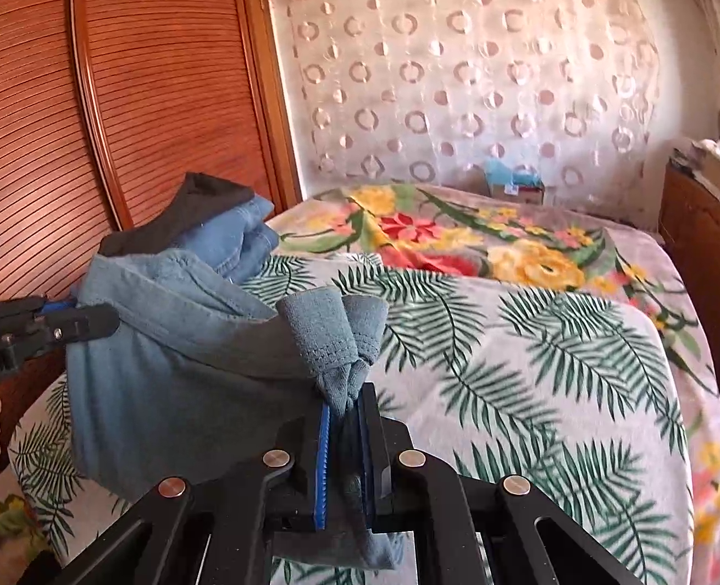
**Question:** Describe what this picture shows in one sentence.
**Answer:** A black gripper holds a blue-grey denim-like garment above a white cloth with green fern leaves, with more folded clothes, a flowery bed cover and a slatted wooden door behind it.

**Question:** Now determine: the leaf-print bed cover at (537, 362) or the spot at (480, 280), which is farther from the camera?
**Answer:** spot at (480, 280)

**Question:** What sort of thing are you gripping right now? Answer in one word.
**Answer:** Clothing

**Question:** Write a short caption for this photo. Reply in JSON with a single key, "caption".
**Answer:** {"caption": "Gripper jaws pinching a blue-grey garment over a leaf-print cloth in a bedroom"}

**Question:** Depth estimate for the spot at (455, 257), please. Give it in millimeters. Number only.
**Answer:** 989

**Question:** Nearer to camera: the spot at (428, 342), or the spot at (325, 377)?
**Answer:** spot at (325, 377)

